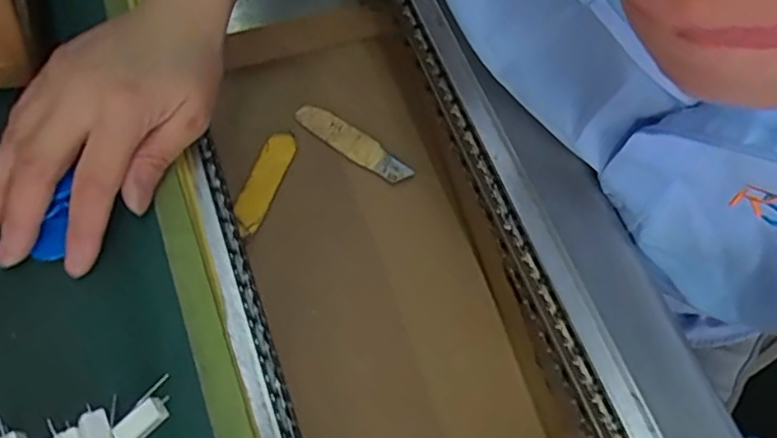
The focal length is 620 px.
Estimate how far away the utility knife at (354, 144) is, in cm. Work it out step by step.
Edges: (298, 109), (408, 178)
True size across the view ~ 9.5 cm
Size in the image = sqrt((408 - 298)**2 + (178 - 109)**2) = 130 px
Distance from the camera = focal length * true size / size in the image = 620 * 9.5 / 130 = 45.3 cm
